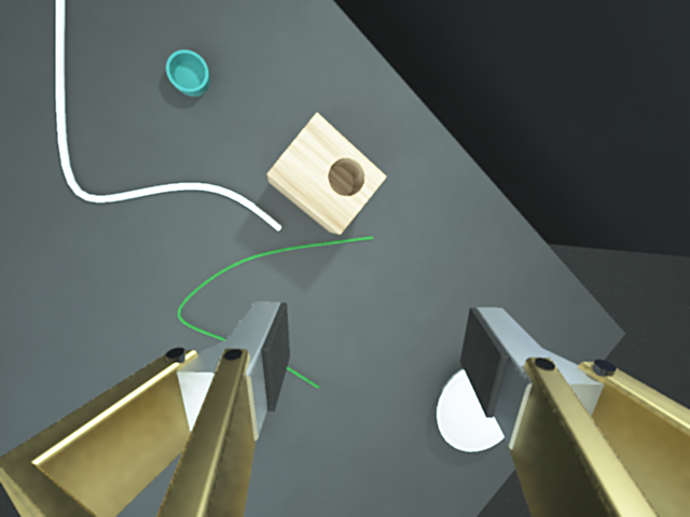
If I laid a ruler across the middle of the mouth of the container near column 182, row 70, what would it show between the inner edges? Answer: 36mm.
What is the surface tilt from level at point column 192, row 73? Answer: 0°.
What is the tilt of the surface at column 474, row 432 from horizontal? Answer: 41°.
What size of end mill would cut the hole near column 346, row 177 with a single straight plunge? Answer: 39mm.
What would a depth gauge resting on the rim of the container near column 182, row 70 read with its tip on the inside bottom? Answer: 15mm.
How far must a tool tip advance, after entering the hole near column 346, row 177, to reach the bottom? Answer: 54mm.
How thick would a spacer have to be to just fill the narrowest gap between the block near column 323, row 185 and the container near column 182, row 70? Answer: 113mm.
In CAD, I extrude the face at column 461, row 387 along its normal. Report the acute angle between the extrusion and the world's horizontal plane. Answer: 89°.
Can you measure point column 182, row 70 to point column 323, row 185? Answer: 207mm.
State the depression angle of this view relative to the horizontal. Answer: 76°.
